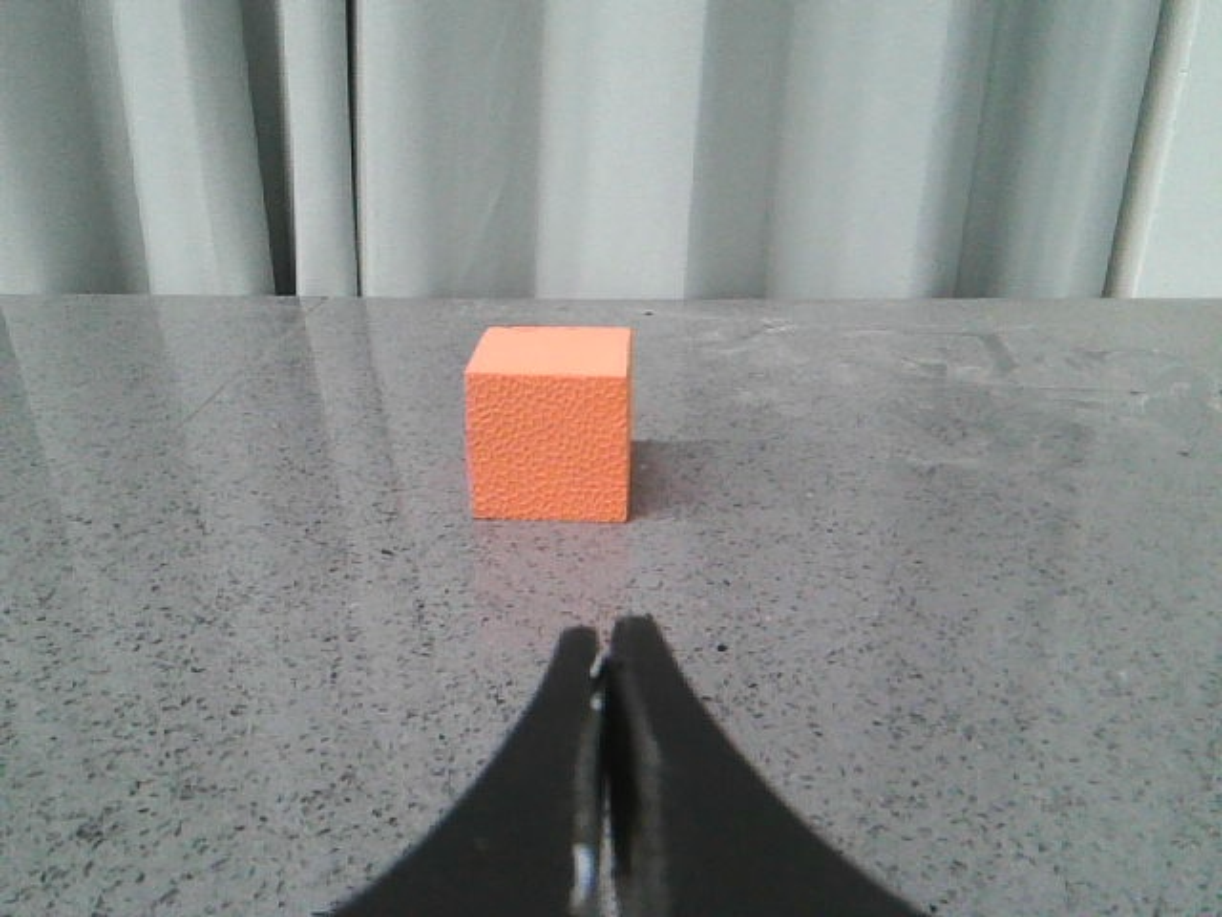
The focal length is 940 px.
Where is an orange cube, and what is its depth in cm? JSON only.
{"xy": [548, 390], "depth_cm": 33.6}
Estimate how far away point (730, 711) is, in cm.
25.7
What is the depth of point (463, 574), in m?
0.322
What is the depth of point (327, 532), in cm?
34.9
